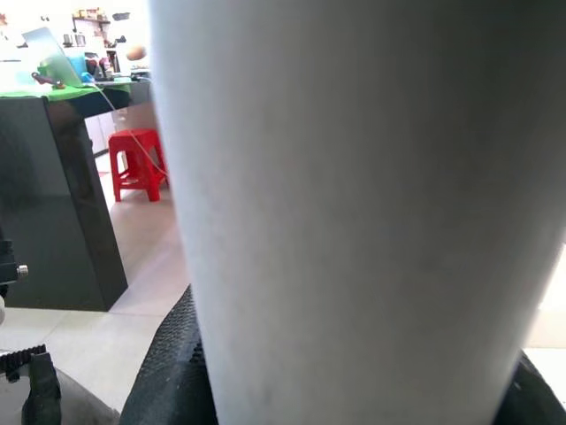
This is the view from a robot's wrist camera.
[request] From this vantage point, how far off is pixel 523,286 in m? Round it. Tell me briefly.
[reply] The range from the camera to pixel 523,286 is 0.06 m.
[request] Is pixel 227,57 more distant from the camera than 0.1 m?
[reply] No.
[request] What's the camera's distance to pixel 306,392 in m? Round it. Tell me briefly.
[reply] The camera sees pixel 306,392 at a depth of 0.06 m.
